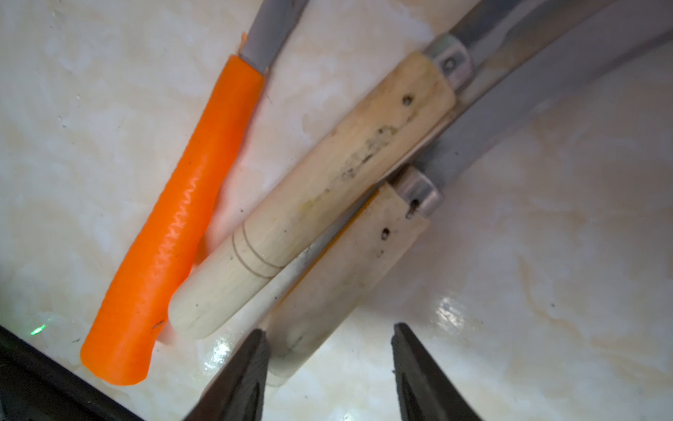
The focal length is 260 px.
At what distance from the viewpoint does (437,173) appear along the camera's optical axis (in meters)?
0.09

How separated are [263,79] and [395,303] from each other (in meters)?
0.10

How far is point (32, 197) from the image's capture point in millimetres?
135

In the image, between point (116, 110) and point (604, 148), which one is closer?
point (604, 148)

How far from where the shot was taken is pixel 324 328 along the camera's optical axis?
97mm

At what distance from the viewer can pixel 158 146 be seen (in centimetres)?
11.5

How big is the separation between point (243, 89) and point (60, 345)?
7.37 inches

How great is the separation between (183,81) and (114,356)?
0.382 feet

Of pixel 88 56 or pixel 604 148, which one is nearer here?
pixel 604 148

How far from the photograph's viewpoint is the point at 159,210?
10.4 cm

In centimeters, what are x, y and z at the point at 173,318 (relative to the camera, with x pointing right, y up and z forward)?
(-6.4, -3.9, 10.2)

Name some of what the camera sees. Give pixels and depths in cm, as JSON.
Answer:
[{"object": "outer wooden handle", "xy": [341, 259], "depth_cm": 9.2}]

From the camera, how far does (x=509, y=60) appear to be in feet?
0.27

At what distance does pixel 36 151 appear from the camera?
0.420 feet

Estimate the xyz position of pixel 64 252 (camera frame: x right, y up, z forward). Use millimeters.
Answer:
(-149, -21, 139)

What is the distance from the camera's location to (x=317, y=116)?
0.10 meters

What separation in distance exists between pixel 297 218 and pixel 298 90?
4.7cm

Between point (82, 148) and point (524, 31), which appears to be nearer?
point (524, 31)
